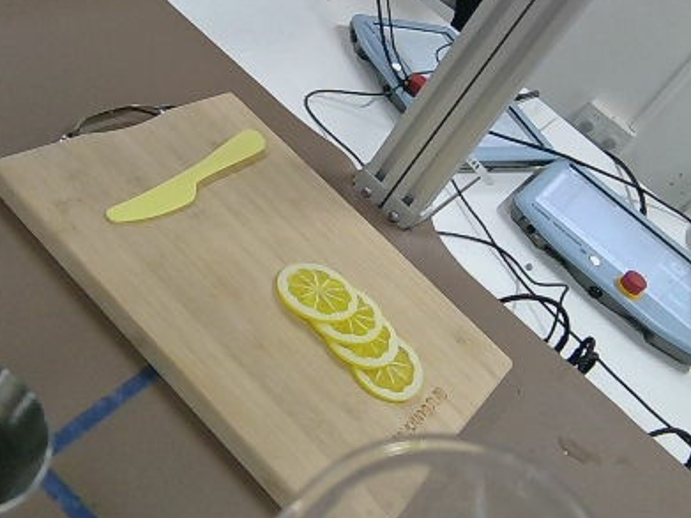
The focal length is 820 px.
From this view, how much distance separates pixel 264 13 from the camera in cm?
108.3

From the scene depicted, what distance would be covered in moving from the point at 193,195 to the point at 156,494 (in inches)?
8.61

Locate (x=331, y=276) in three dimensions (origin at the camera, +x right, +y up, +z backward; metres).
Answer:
(-0.010, -0.013, -0.594)

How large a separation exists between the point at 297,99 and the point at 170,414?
56.8cm

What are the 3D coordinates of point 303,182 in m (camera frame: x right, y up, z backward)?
(-0.035, 0.062, -0.663)

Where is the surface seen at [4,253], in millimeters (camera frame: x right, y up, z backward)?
(-208, 4, -502)

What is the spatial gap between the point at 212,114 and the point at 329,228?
0.14 metres

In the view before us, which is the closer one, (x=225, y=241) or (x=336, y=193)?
(x=225, y=241)

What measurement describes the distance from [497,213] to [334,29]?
362 mm

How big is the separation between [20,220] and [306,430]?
0.22m

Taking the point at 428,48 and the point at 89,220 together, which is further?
the point at 428,48

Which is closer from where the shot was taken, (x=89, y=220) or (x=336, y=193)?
(x=89, y=220)

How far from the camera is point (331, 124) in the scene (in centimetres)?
97.7

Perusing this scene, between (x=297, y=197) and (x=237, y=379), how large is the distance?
19.0 cm

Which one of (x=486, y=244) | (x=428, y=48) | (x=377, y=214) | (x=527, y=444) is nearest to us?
(x=527, y=444)

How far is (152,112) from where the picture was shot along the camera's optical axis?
65.5cm

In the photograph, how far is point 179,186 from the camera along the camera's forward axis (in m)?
0.58

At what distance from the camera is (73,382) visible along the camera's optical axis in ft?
1.54

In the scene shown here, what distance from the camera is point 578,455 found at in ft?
2.08

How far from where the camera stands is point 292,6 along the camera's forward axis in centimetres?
113.5

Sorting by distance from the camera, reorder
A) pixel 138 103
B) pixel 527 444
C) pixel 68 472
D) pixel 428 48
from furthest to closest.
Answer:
pixel 428 48
pixel 138 103
pixel 527 444
pixel 68 472

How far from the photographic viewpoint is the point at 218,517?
45.8 centimetres

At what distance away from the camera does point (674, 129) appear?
7.979ft
